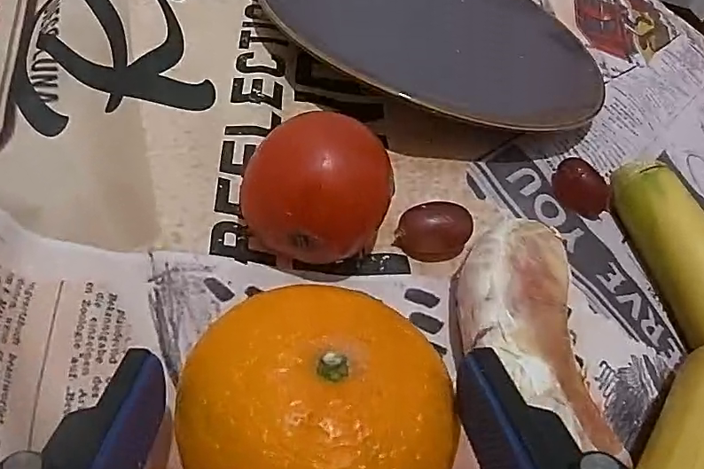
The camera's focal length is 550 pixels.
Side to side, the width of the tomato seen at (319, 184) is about 4.6cm.
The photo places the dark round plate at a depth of 28.5cm.
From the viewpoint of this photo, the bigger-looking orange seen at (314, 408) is 10.1cm away.
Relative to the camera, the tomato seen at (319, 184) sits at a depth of 16.2cm.
